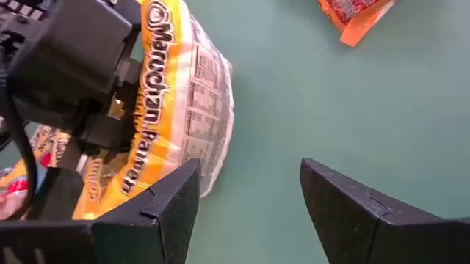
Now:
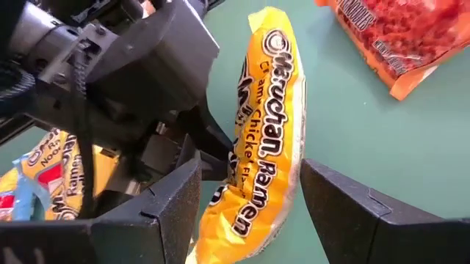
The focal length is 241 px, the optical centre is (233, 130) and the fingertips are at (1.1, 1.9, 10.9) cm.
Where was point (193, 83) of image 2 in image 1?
[98, 67]
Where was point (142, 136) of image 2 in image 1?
[83, 116]
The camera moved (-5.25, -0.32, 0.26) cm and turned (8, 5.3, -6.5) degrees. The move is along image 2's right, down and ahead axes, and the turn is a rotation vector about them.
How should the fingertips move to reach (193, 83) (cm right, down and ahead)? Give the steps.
Same point in image 1: (98, 67)
Lens distortion: small
With the camera's turn undone = (98, 67) rotated by (-8, -5.3, 6.5) degrees = (78, 83)
Parallax in x = 78 - 193 = -115 px
Pixels from centre = 78 - 233 = -155 px
Depth = (focal length × move right - pixels from centre × move ahead) / parallax = (241 × (-5.25) - (-155) × 0.26) / (-115) = (-1265.25 - (-40.3)) / (-115) = -1224.95 / (-115) = 10.7 cm
Right of the camera = (x - centre x) × depth / focal length = (193 - 233) × 10.7 / 241 = -1.8 cm
Down from the camera = (y - centre y) × depth / focal length = (83 - 130) × 10.7 / 241 = -2.1 cm
From the fingertips = (right, down, depth) - fingertips = (-1.8, -2.1, 10.7) - (1.1, 1.9, 10.9) = (-2.9, -4.0, -0.2) cm
Between the fingers? no
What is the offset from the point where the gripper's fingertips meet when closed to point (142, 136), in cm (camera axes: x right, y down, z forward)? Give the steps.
Same point in image 1: (83, 116)
Lens distortion: small
With the camera's turn undone = (83, 116) rotated by (-8, -5.3, 6.5) degrees = (52, 131)
Parallax in x = 52 - 142 = -90 px
Pixels from centre = 52 - 233 = -181 px
Depth = (focal length × move right - pixels from centre × move ahead) / parallax = (241 × (-5.25) - (-181) × 0.26) / (-90) = (-1265.25 - (-47.06)) / (-90) = -1218.19 / (-90) = 13.5 cm
Right of the camera = (x - centre x) × depth / focal length = (142 - 233) × 13.5 / 241 = -5.1 cm
Down from the camera = (y - centre y) × depth / focal length = (136 - 130) × 13.5 / 241 = 0.3 cm
From the fingertips = (right, down, depth) - fingertips = (-5.1, 0.3, 13.5) - (1.1, 1.9, 10.9) = (-6.2, -1.6, 2.6) cm
Between the fingers? no
